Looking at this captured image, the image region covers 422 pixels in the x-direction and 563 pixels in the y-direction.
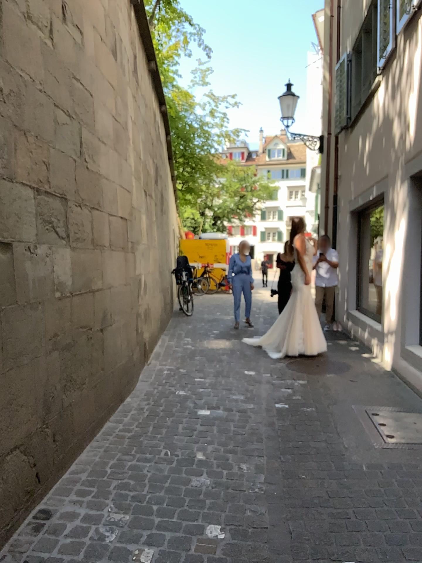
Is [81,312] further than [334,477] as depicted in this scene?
Yes

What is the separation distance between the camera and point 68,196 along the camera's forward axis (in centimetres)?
297

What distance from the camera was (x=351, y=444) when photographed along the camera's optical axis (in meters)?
3.19

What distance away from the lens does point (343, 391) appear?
4395 mm

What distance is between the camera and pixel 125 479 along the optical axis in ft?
8.79

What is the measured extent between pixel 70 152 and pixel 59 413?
1.62m

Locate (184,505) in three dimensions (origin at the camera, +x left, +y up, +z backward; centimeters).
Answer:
(14, -116, -243)

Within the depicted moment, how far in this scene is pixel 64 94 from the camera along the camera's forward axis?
117 inches

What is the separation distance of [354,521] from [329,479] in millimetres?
415

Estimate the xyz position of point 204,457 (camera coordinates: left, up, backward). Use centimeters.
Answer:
(5, -112, -299)

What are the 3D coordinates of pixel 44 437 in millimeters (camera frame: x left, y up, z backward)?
(888, -834, -2504)

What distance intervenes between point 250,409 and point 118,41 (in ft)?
11.9

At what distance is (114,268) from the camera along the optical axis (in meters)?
3.95

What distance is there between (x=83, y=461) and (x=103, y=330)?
1040 millimetres

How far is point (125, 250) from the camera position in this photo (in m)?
4.34

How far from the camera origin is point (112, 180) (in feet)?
13.1

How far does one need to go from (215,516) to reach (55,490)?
2.89 feet

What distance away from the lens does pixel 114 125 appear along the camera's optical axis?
4184 mm

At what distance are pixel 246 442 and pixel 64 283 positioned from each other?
63.6 inches
